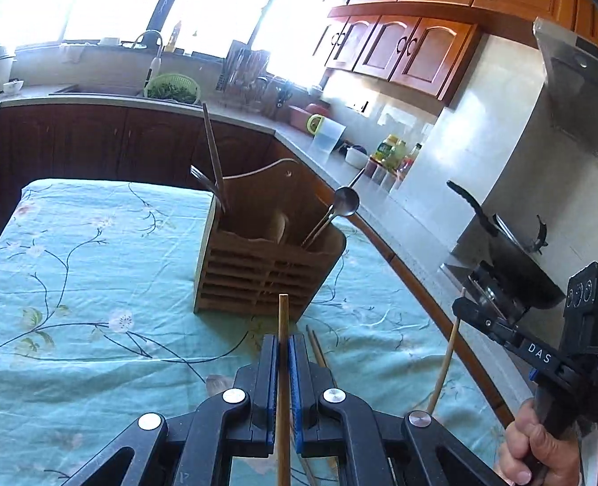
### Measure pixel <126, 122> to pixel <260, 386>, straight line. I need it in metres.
1.281 m.

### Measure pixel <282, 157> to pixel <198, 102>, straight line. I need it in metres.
0.556 m.

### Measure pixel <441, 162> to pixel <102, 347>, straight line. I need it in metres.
1.089 m.

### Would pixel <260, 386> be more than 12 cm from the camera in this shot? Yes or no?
No.

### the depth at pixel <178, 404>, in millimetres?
204 mm.

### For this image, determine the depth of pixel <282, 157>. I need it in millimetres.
1216 mm.

